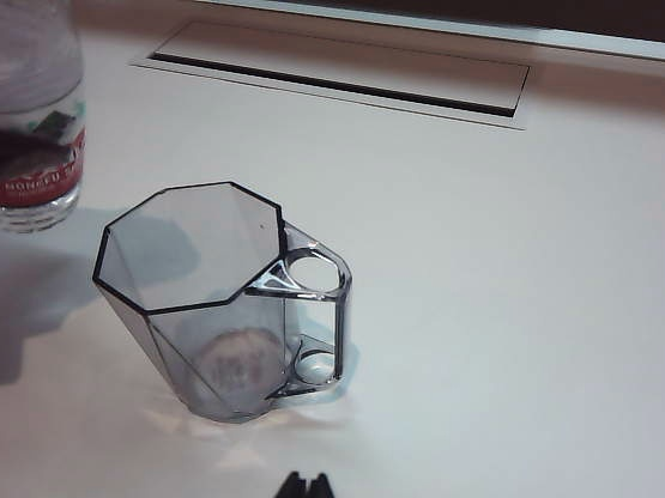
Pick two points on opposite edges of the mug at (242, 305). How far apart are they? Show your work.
Real size ≈ 12.0 cm
Edge pixels: (160, 192), (305, 391)
Apparent size = √((305 − 160)² + (391 − 192)²) = 246 px
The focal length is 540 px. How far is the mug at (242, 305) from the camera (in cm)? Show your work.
Depth = focal length × real size / apparent size = 540 × 12.0 / 246 = 26.3 cm
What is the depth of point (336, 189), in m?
0.411
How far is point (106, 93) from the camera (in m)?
0.514
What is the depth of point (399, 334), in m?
0.320
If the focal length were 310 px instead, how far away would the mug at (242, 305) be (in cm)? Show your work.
Depth = focal length × real size / apparent size = 310 × 12.0 / 246 = 15.1 cm
